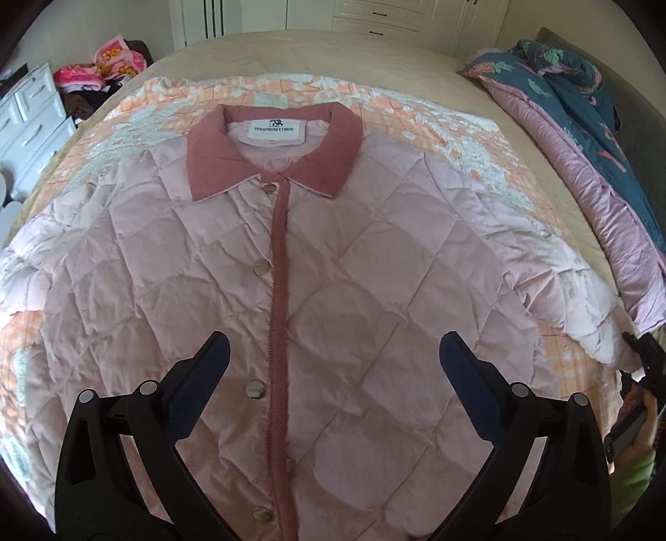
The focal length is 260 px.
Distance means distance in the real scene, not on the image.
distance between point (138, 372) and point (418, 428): 21.7 centimeters
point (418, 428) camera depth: 15.2 centimeters
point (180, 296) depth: 18.6 centimeters
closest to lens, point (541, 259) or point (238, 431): Point (238, 431)
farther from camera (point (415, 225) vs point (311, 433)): Point (415, 225)
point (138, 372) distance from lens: 14.4 centimeters
